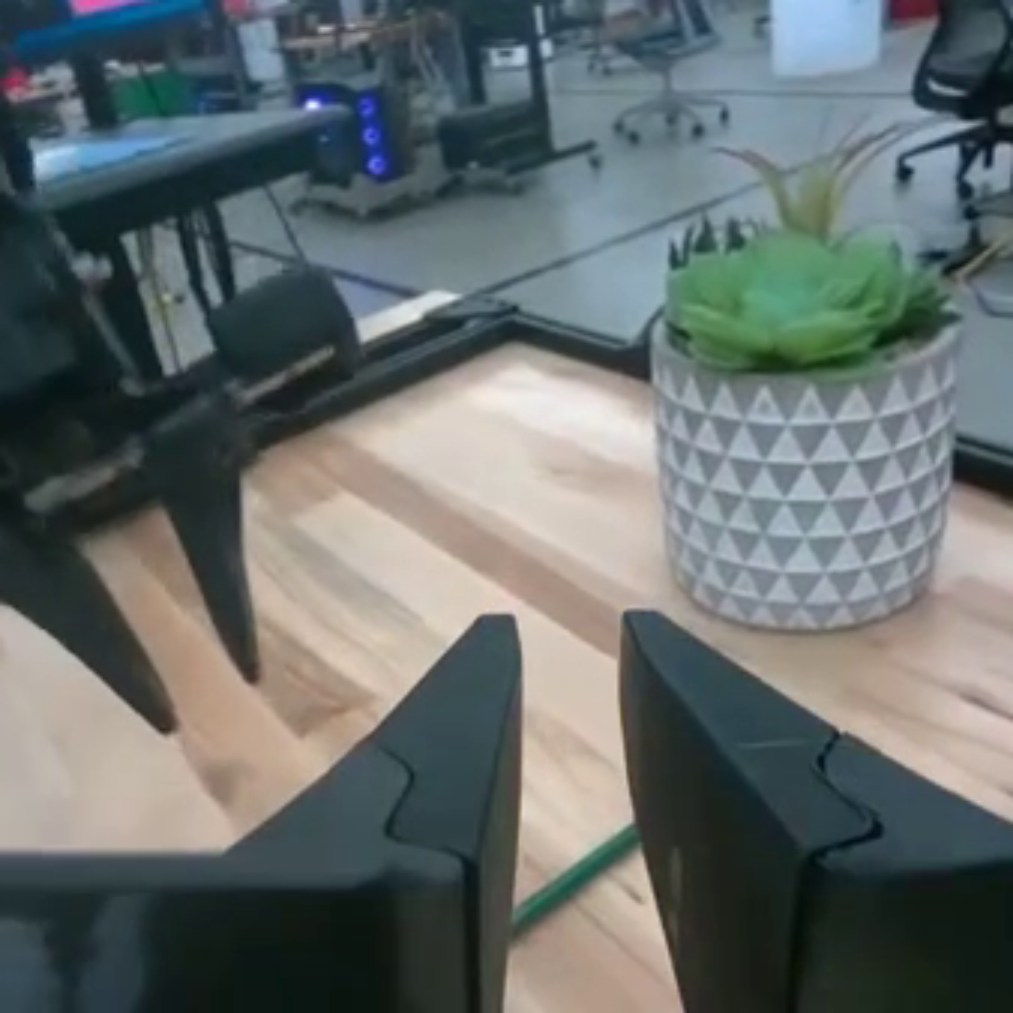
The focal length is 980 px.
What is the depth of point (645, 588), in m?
0.493
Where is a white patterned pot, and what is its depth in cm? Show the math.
Position in the image: (804, 457)
Edge pixels: (659, 477), (947, 480)
Apparent span = sqrt((947 - 659)^2 + (480 - 477)^2) = 288 px
Real span: about 12.3 cm
Distance from the camera = focal length * real span / apparent span = 980 * 12.3 / 288 = 41.9 cm
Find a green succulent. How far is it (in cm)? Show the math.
Position in the image: (795, 295)
Edge pixels: (669, 281), (893, 243)
Apparent span = sqrt((893 - 669)^2 + (281 - 243)^2) = 227 px
Real span: about 9.2 cm
Distance from the camera = focal length * real span / apparent span = 980 * 9.2 / 227 = 39.7 cm
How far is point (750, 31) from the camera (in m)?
5.716
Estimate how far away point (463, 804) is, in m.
0.064
